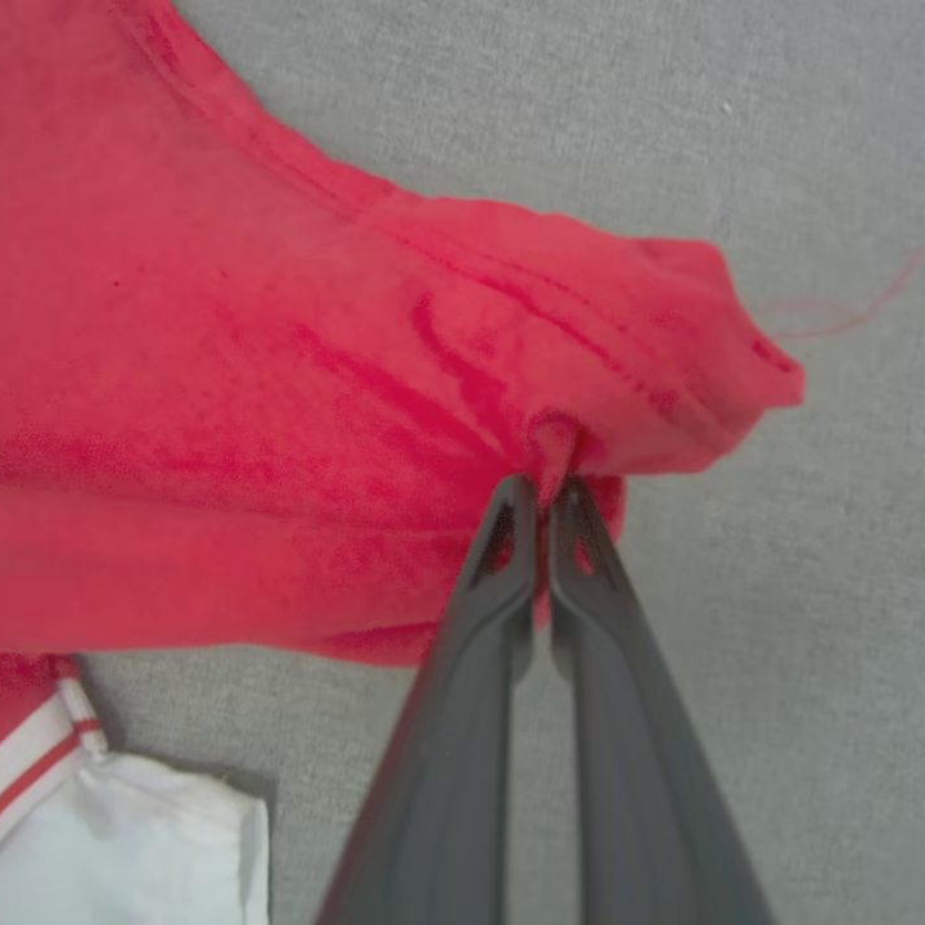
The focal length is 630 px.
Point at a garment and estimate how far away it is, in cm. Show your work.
Position in the image: (147, 374)
Edges: (246, 640), (262, 110)
Span in the image = sqrt((262 - 246)^2 + (640 - 110)^2) = 530 px
Actual span: about 14.7 cm
Depth = focal length * actual span / span in the image = 630 * 14.7 / 530 = 17.5 cm
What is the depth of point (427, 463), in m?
0.174
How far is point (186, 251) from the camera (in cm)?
17.0
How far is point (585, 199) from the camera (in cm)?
19.1
